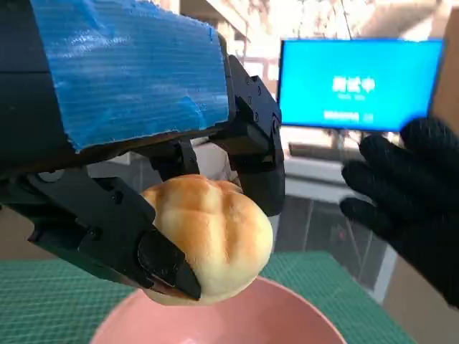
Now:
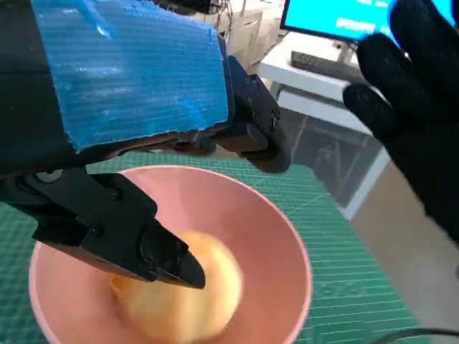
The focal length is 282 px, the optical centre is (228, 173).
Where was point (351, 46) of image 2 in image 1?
[341, 133]
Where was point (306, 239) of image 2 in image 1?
[346, 333]
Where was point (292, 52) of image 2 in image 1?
[289, 143]
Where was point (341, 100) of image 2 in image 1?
[341, 180]
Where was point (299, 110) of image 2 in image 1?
[304, 195]
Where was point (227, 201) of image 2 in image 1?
[258, 300]
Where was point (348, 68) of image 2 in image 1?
[343, 152]
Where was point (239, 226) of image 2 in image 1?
[273, 327]
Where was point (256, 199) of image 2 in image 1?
[287, 296]
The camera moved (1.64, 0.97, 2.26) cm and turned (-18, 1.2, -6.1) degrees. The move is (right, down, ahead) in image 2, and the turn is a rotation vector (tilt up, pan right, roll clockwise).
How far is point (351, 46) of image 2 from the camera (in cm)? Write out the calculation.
Match in image 1: (341, 133)
Lens distortion: small
Without the rotation = (341, 133) rotated by (18, -1.2, 6.1) degrees = (353, 50)
Disparity in y = 50 - 46 = 4 px, too small to triangulate
Depth ~ 116.4 cm
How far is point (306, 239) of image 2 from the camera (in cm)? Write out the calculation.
Match in image 1: (346, 333)
Lens distortion: small
Without the rotation = (346, 333) rotated by (18, -1.2, 6.1) degrees = (315, 240)
Disparity in x = 315 - 306 = 9 px, too small to triangulate
Depth ~ 38.3 cm
